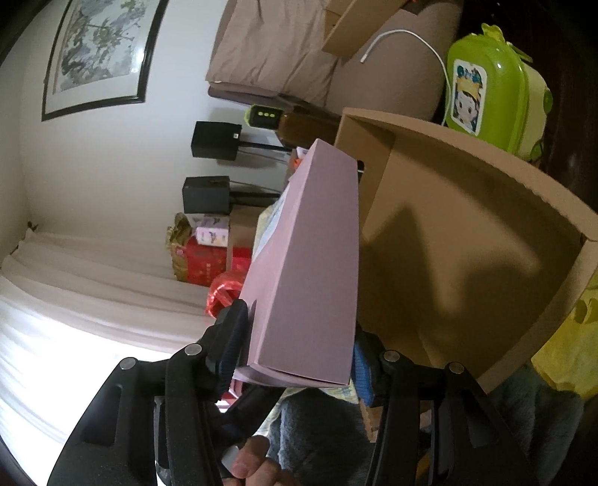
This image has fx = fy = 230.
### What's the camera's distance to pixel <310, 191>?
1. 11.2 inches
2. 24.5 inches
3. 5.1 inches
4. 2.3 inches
3

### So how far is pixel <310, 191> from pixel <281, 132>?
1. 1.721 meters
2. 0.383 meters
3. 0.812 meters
2

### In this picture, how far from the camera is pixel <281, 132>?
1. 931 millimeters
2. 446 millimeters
2

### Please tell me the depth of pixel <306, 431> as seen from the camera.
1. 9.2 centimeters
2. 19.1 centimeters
2

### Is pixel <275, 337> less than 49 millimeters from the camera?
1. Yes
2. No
2

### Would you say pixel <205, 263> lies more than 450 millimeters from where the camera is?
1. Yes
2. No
1

